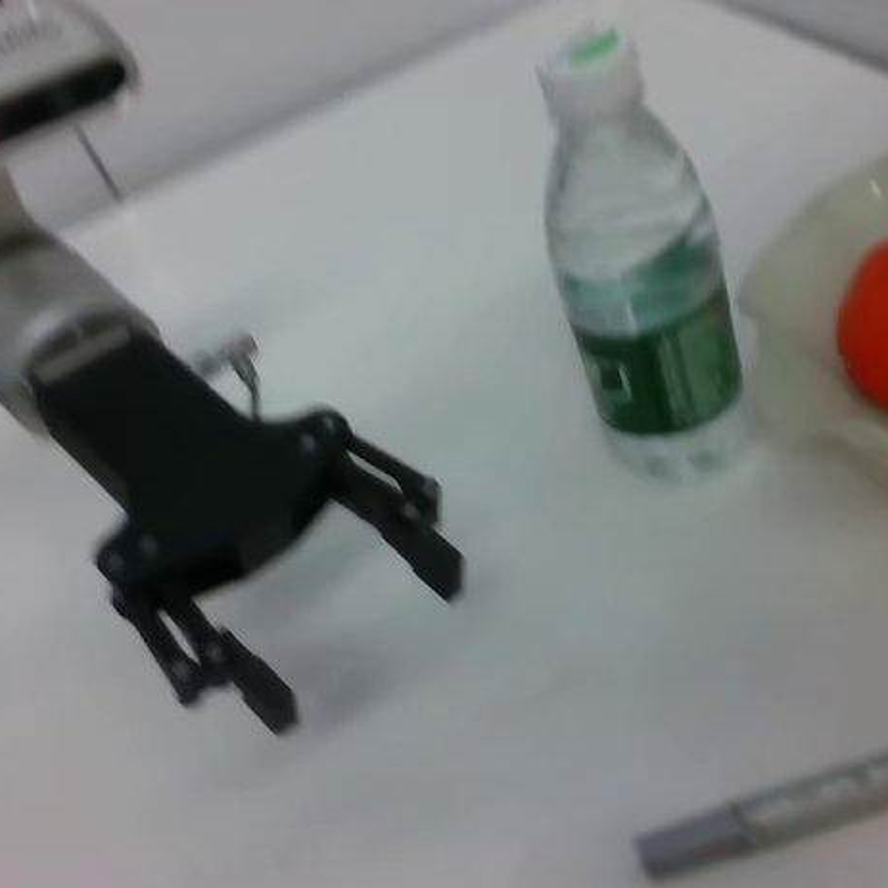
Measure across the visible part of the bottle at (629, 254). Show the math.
True size: about 5.9 cm
Endpoints: (553, 274), (719, 232)
Apparent size = sqrt((719 - 553)^2 + (274 - 232)^2) = 171 px
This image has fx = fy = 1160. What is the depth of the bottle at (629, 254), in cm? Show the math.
Distance from the camera = focal length * true size / apparent size = 1160 * 5.9 / 171 = 40.0 cm
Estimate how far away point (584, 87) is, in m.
0.358
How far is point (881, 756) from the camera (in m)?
0.347
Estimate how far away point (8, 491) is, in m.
0.595
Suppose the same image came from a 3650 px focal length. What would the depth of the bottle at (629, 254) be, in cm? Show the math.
Distance from the camera = focal length * true size / apparent size = 3650 * 5.9 / 171 = 125.9 cm
